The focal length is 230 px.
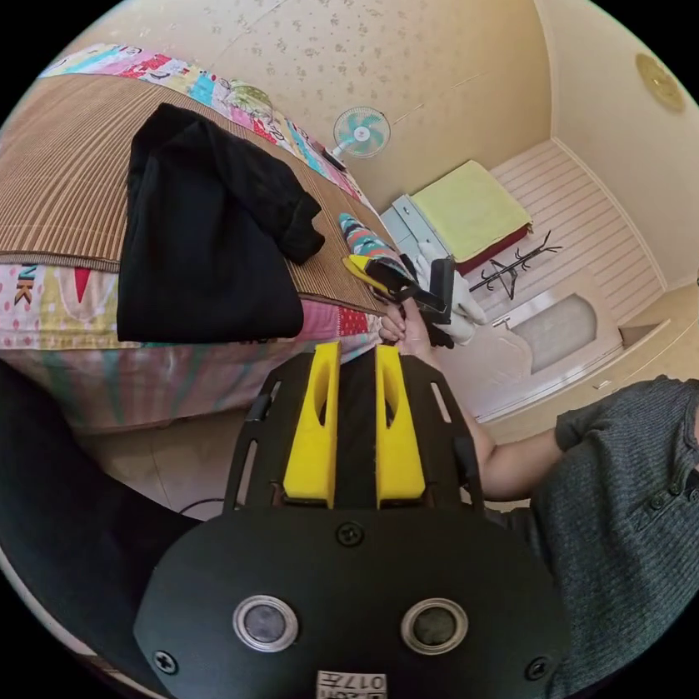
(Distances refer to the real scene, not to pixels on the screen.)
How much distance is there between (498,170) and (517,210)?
3.014ft

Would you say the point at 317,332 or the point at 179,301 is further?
the point at 317,332

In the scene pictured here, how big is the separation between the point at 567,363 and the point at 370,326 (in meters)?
2.437

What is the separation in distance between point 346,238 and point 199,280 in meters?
0.632

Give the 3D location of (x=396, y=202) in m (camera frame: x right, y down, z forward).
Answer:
(0.497, -1.625, 2.259)

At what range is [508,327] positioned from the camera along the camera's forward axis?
206.0cm

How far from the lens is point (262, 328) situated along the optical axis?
1.097 ft

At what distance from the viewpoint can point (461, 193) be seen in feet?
6.543

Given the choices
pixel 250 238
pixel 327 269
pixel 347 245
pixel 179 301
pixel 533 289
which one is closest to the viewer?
pixel 179 301

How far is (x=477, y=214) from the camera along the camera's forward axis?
1926 mm

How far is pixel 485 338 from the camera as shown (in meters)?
2.169

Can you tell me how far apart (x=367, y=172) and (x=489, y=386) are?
2.457 metres

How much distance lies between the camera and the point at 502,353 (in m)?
2.089

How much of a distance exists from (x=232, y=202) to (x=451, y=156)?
106.12 inches

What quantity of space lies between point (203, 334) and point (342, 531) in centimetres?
28.6

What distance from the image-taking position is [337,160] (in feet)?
4.429

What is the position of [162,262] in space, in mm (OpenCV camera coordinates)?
(-219, -101, 213)

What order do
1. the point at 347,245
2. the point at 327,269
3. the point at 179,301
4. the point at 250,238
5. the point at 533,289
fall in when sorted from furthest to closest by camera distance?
the point at 533,289
the point at 347,245
the point at 327,269
the point at 250,238
the point at 179,301

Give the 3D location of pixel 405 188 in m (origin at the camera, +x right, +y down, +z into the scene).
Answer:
(0.590, -1.759, 2.170)

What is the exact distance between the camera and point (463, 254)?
2017mm

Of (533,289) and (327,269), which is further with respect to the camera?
(533,289)

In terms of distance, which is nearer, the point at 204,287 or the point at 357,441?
the point at 204,287

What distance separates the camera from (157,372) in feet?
0.807
